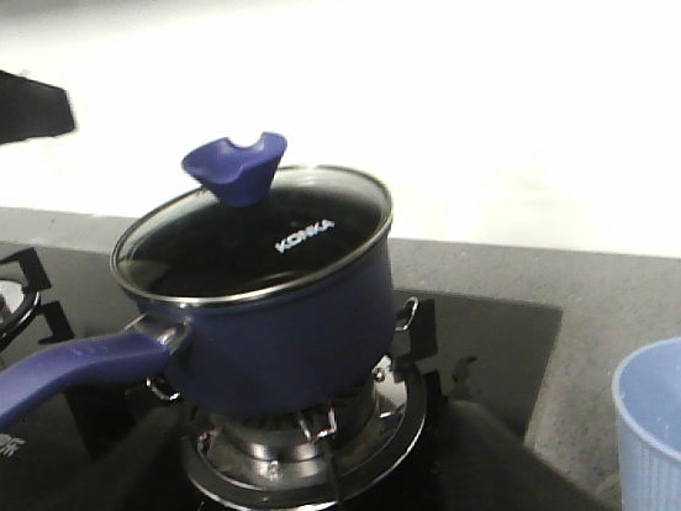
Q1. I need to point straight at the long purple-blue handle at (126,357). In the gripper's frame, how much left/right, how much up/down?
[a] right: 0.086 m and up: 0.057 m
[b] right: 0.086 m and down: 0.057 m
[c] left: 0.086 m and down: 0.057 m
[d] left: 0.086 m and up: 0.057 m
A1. c

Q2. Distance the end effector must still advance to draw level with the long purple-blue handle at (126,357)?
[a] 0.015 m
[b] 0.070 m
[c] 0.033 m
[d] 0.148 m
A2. d

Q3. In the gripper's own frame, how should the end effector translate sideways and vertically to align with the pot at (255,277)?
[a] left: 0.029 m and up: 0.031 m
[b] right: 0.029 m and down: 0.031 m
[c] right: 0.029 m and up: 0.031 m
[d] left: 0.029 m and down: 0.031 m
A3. d

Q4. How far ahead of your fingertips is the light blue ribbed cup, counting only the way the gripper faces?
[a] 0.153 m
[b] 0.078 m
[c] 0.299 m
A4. a

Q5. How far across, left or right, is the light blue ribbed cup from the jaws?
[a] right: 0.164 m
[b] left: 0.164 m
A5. a

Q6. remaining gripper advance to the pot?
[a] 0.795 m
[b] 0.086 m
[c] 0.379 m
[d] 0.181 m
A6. d

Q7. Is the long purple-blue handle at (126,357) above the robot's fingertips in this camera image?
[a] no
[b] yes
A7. b

